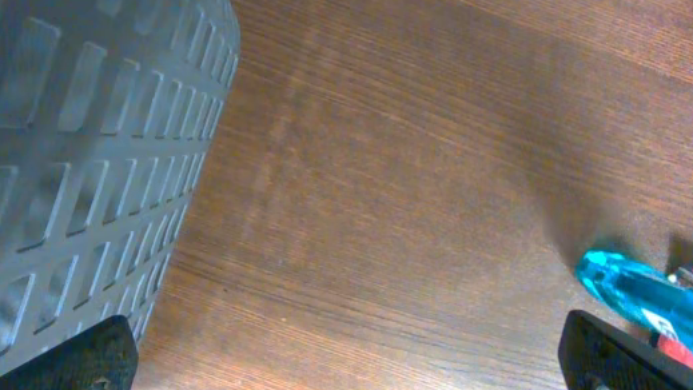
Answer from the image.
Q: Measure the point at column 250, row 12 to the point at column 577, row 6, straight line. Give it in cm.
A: 25.0 cm
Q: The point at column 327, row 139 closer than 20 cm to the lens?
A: no
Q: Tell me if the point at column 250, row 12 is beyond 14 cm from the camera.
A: yes
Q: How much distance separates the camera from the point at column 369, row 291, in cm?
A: 34.5 cm
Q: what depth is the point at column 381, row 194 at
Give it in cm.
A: 33.8 cm
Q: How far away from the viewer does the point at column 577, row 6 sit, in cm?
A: 32.2 cm
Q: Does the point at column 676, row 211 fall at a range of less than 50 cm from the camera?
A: yes
